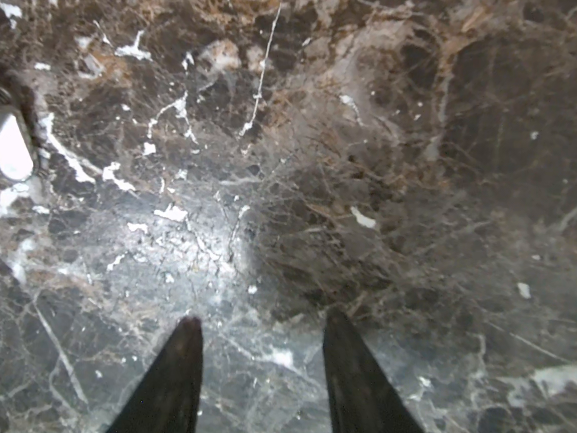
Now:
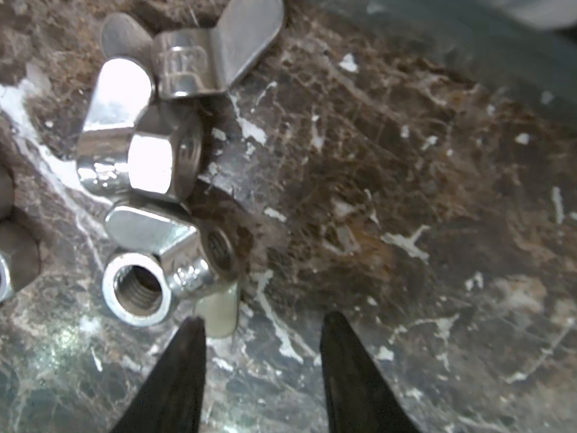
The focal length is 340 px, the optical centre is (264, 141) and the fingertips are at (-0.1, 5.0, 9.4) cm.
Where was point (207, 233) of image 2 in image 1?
out of view
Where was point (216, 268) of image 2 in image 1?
out of view
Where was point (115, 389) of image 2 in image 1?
out of view
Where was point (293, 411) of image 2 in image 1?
[101, 230]
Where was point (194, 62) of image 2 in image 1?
out of view
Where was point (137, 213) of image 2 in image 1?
out of view
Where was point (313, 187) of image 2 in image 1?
[60, 34]
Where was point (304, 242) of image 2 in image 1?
[67, 79]
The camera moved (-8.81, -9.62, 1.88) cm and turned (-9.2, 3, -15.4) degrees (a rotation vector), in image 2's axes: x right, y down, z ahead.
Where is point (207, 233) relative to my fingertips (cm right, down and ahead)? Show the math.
In image 1: out of view, so can't triangulate
Estimated depth ≈ 9.9 cm
Right of the camera ≈ -1.7 cm
Down from the camera ≈ 2.5 cm
From the fingertips = (right, down, depth) − fingertips = (-1.7, 2.5, 9.9) − (-0.1, 5.0, 9.4) = (-1.6, -2.5, 0.5) cm
Between the fingers? no
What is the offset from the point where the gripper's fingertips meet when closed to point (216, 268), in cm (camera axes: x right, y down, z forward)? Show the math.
In image 1: out of view, so can't triangulate
Estimated depth ≈ 9.6 cm
Right of the camera ≈ -1.3 cm
Down from the camera ≈ 3.4 cm
From the fingertips = (right, down, depth) − fingertips = (-1.3, 3.4, 9.6) − (-0.1, 5.0, 9.4) = (-1.2, -1.6, 0.2) cm
Between the fingers? maybe
